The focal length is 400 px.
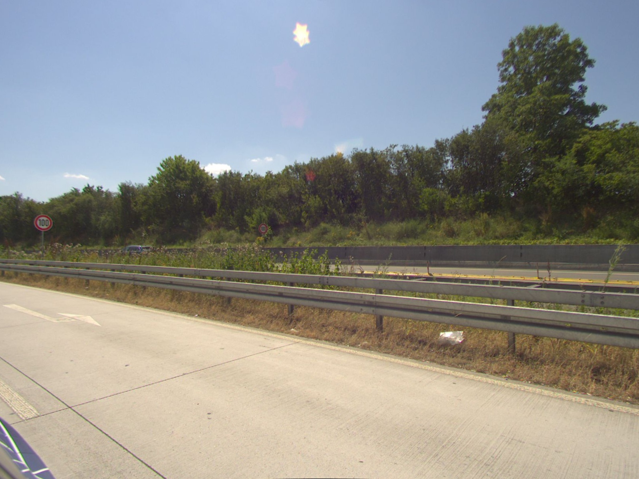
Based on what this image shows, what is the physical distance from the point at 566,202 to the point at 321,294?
57.2 feet

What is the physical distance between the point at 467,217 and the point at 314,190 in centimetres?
1343

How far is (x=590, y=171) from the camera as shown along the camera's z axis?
1870cm

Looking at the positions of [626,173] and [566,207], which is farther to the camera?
[566,207]

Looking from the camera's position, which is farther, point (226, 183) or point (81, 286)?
point (226, 183)

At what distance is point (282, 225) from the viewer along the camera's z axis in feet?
105

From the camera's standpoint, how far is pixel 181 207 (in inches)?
1590

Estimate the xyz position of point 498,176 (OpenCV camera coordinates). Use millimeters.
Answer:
(9989, -3444, 22114)

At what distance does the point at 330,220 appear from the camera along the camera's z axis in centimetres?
2903

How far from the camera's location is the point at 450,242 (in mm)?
21212

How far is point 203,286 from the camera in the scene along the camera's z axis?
30.1 ft

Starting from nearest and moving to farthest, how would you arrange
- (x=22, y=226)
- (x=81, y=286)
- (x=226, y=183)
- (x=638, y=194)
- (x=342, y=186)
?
(x=81, y=286) < (x=638, y=194) < (x=342, y=186) < (x=226, y=183) < (x=22, y=226)

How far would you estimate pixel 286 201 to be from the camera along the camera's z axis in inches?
1252

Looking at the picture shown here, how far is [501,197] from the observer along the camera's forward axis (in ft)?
72.0

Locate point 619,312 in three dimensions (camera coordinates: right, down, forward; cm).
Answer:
(393, 94, 519)

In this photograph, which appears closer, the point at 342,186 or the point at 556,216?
the point at 556,216

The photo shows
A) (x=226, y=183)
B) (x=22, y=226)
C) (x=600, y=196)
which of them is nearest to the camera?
(x=600, y=196)

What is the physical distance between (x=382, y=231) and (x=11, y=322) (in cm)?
1971

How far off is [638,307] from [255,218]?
31660 mm

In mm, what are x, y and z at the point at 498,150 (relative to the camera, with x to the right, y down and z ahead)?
(10122, -4899, 22395)

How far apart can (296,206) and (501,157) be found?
49.9 ft

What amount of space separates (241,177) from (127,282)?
25735 mm

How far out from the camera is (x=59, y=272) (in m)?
14.9
